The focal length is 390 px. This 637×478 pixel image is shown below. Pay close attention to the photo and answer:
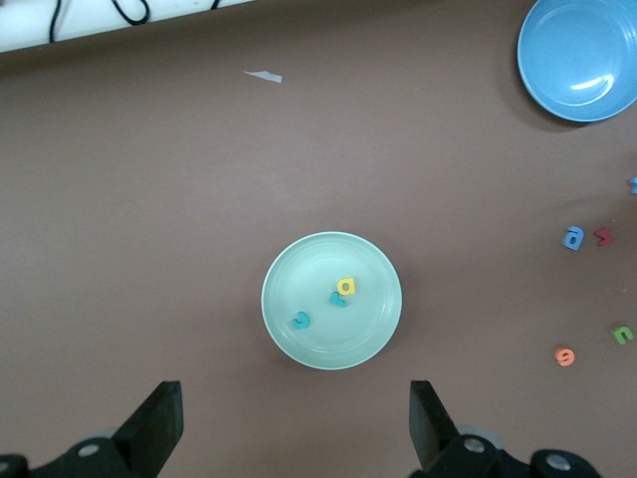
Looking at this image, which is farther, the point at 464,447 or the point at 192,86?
the point at 192,86

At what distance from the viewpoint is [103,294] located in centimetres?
55.6

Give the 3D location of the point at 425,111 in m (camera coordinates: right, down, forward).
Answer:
(0.151, -0.192, 0.557)

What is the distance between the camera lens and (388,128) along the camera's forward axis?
1.826ft

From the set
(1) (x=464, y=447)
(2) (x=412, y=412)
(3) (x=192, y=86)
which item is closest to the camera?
(1) (x=464, y=447)

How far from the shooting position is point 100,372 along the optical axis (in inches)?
22.10

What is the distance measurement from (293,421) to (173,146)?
1.439 feet

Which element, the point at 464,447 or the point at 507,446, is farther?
the point at 507,446

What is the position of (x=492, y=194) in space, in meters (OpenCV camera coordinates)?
(0.252, -0.072, 0.567)

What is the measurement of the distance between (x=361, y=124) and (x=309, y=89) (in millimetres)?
91

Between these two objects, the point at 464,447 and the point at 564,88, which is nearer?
the point at 464,447

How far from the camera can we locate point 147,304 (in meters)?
0.56

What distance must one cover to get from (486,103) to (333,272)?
332 mm

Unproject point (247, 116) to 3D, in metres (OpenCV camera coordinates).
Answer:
(-0.106, -0.182, 0.549)

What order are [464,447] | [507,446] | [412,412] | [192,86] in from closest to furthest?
1. [464,447]
2. [412,412]
3. [192,86]
4. [507,446]

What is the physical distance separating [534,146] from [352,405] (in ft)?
1.54

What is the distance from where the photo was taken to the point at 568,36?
1.816 feet

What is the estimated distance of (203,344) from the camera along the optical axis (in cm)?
56.4

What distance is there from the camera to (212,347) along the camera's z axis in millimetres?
565

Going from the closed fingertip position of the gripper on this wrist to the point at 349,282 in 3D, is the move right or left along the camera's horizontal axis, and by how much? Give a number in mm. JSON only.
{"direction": "right", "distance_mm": 51}

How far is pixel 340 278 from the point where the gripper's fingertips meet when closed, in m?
0.40

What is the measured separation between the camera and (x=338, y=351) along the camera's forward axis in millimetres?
560

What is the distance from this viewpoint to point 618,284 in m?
0.58

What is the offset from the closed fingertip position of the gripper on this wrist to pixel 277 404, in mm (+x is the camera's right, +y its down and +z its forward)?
(-56, 178, 408)

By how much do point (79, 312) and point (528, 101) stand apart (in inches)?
28.53

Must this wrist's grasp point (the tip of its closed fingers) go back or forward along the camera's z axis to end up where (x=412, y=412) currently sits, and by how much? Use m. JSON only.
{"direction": "back", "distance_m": 0.018}

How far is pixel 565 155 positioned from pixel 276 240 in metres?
0.45
